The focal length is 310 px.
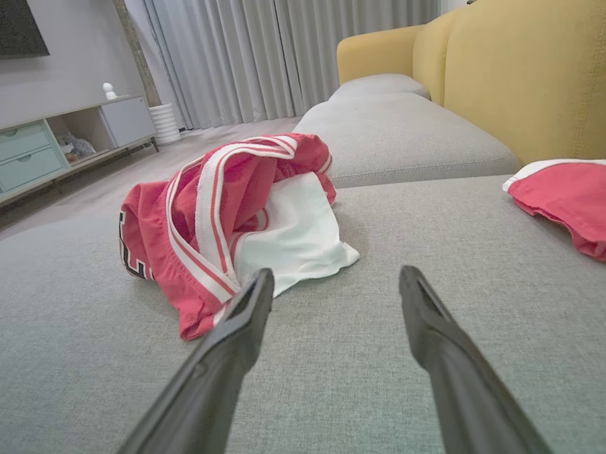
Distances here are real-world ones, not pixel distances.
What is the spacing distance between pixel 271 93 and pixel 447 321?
12.751ft

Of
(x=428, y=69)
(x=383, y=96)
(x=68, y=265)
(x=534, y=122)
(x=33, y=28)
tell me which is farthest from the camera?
(x=33, y=28)

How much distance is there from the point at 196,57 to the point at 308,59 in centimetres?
123.5

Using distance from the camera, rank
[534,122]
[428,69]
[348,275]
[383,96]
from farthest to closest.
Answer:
1. [428,69]
2. [383,96]
3. [534,122]
4. [348,275]

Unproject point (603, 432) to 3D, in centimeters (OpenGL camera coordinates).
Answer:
(14.2, -9.7, -12.2)

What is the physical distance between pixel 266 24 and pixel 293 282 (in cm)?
375.2

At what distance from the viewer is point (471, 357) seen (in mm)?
65

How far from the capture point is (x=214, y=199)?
0.776 feet

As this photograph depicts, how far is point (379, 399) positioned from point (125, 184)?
242.0cm

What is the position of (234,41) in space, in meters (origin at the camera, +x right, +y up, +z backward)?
(-0.709, 1.947, -3.474)

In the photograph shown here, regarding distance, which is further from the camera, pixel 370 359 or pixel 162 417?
pixel 370 359

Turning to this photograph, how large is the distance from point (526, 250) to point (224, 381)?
0.26 metres

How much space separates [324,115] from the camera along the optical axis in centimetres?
112.8

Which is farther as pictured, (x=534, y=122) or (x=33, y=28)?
(x=33, y=28)

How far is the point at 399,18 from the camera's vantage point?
3.06 metres

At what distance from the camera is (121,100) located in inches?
104.82

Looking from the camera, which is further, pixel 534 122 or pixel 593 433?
pixel 534 122

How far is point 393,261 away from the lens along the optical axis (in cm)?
25.5

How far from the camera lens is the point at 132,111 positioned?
2786 millimetres

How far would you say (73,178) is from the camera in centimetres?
269.4

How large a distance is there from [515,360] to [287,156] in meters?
0.21

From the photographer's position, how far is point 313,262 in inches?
10.07

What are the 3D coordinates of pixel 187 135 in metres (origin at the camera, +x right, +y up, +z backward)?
(-1.274, 1.018, -3.685)
